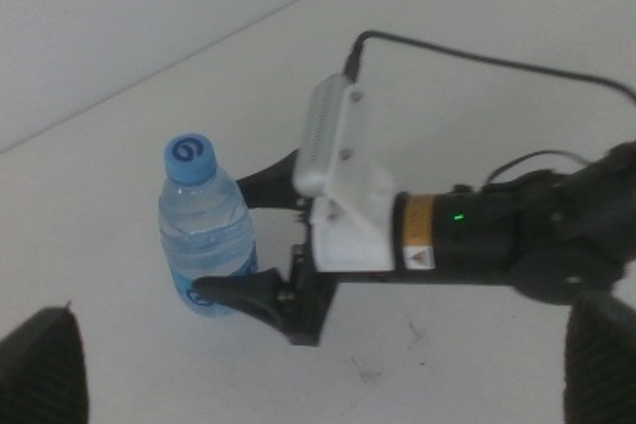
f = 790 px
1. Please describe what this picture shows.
A black robotic arm with a white camera-like device mounted on it holds its open gripper around a small clear plastic bottle with a blue cap, while dark gripper fingers appear at the lower edges of the view.
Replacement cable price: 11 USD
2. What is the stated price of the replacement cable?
The stated price is 11 USD.
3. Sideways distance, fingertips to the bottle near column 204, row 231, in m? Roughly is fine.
0.06 left
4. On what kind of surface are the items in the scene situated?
They are on a plain, pale surface with a few dark marks.
